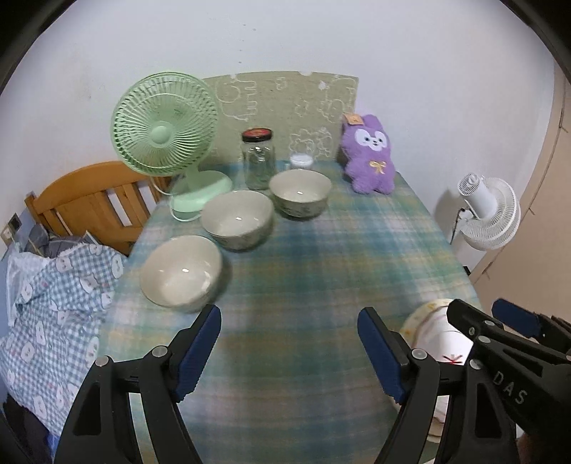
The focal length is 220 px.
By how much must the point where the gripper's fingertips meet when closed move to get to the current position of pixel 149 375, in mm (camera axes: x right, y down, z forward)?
(-49, 10, -74)

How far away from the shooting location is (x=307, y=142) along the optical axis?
567mm

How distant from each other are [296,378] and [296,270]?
0.17 m

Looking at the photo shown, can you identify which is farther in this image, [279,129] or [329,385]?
[279,129]

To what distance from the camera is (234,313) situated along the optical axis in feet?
1.01

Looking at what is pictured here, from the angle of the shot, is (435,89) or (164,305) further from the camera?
(435,89)

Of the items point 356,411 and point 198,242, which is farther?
point 198,242

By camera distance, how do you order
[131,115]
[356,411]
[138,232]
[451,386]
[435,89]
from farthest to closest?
[138,232] → [435,89] → [131,115] → [356,411] → [451,386]

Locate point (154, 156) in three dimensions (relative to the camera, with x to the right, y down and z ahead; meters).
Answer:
(-0.240, -0.166, 0.317)

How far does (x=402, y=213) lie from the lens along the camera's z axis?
0.47 m

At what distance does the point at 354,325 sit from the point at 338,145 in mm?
500

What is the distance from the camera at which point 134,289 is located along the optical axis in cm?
32.6

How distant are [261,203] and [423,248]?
0.34 m

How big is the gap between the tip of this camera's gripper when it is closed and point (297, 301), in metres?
0.20

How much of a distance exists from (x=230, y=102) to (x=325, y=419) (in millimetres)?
670

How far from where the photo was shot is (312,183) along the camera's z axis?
1.477 ft

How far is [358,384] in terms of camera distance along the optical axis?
236 mm

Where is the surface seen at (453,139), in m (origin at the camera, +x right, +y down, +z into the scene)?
(0.565, -0.375, 0.521)

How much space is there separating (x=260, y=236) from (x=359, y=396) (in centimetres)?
28.2

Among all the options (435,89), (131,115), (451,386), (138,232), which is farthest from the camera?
(138,232)

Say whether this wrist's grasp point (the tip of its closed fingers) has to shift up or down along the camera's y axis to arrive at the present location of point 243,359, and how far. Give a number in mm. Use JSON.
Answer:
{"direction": "down", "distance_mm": 113}

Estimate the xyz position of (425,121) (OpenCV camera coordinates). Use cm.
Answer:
(42.2, -39.3, 49.2)

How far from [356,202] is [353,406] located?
42.1 cm

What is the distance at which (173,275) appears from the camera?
0.31 metres

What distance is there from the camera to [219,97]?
0.45 meters

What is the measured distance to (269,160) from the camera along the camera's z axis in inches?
18.28

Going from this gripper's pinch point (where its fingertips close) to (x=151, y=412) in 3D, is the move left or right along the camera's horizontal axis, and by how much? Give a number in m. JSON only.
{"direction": "left", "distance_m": 0.041}
